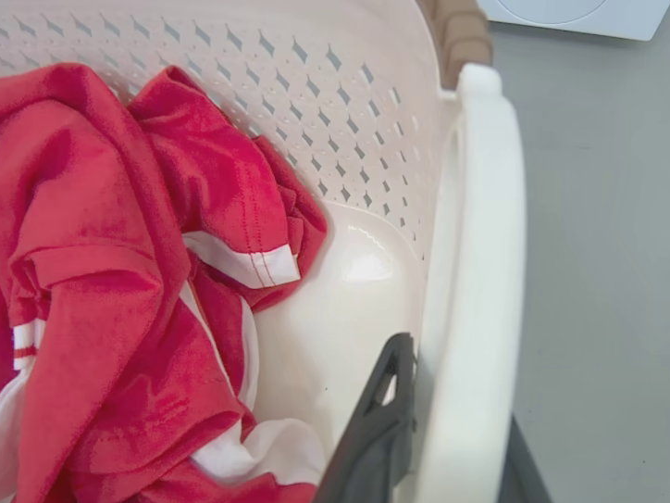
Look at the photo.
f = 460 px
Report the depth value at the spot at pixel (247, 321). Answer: 20.8 centimetres
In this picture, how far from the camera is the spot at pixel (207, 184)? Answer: 19.7 centimetres
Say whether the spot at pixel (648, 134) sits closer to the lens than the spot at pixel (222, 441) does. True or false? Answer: False
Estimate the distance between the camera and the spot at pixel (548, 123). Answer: 23.8 centimetres
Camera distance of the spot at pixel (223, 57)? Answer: 17.9 centimetres
